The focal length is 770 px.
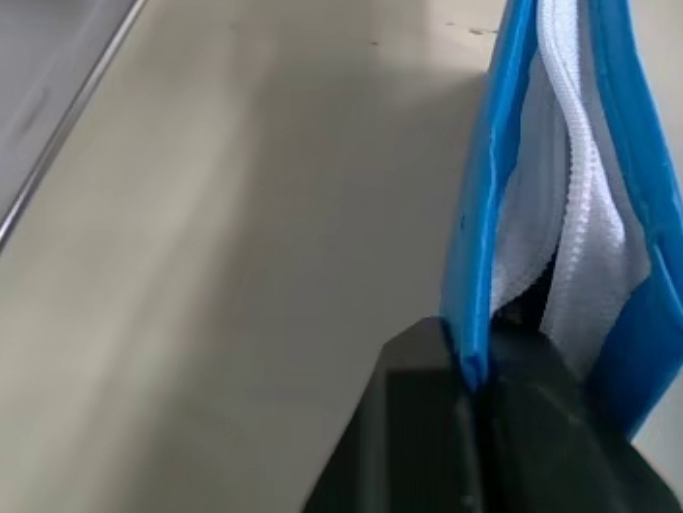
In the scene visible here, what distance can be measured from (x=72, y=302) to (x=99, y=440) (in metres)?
0.04

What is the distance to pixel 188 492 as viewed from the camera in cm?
14.3

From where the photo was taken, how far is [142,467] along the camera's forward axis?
0.479 feet

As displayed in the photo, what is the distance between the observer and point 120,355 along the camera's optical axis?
16.3cm

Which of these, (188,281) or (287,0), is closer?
(188,281)

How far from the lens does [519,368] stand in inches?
3.12

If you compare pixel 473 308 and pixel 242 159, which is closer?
pixel 473 308

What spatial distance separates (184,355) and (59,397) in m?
0.03

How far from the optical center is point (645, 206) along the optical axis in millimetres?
85

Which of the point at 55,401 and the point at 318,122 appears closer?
the point at 55,401

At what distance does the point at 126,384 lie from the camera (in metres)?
0.16

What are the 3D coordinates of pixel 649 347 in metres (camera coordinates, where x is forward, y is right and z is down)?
(0.081, 0.033, 0.010)

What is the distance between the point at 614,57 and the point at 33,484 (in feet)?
0.41

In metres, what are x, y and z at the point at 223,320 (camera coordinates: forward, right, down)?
(0.170, -0.026, 0.014)

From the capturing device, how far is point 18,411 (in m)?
0.15

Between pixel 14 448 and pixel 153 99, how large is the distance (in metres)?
0.11

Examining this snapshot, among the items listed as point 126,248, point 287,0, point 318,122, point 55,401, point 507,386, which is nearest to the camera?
point 507,386

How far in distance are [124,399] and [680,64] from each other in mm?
207

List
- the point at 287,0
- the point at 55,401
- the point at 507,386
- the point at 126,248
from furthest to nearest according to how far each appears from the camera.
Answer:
the point at 287,0, the point at 126,248, the point at 55,401, the point at 507,386

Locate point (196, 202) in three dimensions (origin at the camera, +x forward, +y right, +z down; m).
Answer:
(0.195, -0.036, -0.014)

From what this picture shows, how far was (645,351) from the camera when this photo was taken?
0.08 meters

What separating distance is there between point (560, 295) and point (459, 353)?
0.01 metres

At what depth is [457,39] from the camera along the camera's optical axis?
0.824 ft
